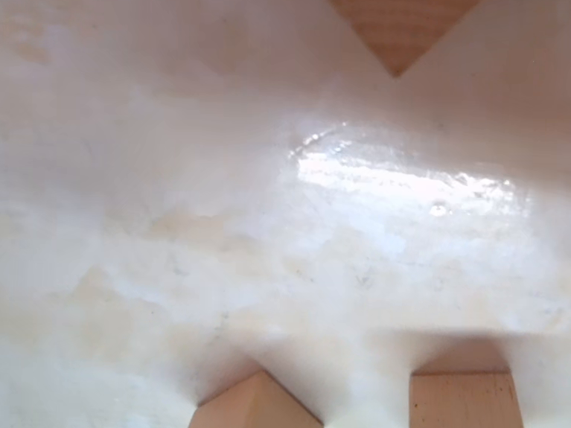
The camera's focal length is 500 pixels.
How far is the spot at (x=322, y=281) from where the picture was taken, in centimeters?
12.9
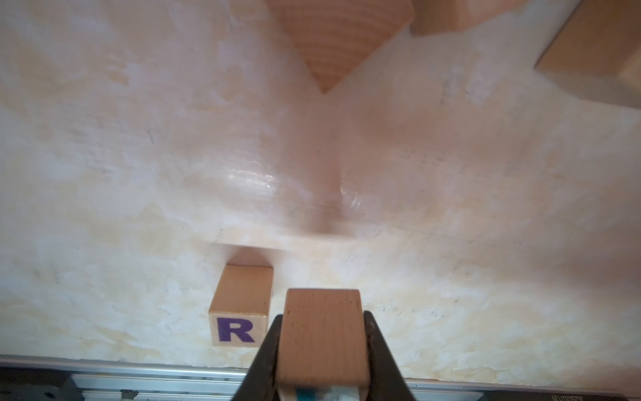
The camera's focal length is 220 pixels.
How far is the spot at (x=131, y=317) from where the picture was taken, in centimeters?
15.5
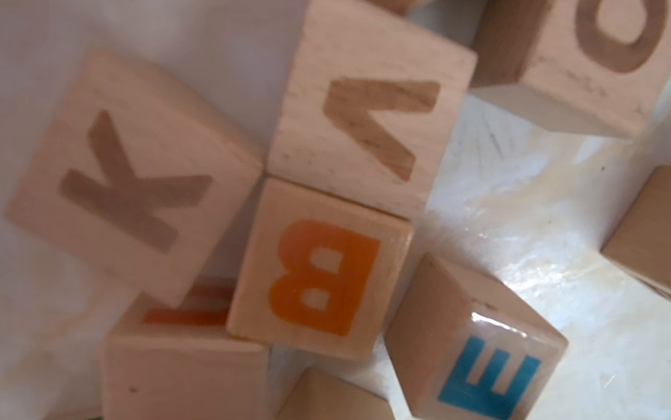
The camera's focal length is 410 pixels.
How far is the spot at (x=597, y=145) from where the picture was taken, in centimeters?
10.5
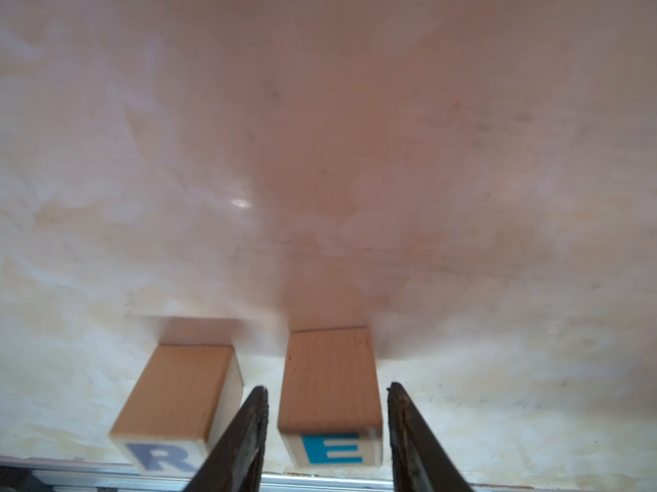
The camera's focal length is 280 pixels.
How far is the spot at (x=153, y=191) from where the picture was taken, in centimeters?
6.8
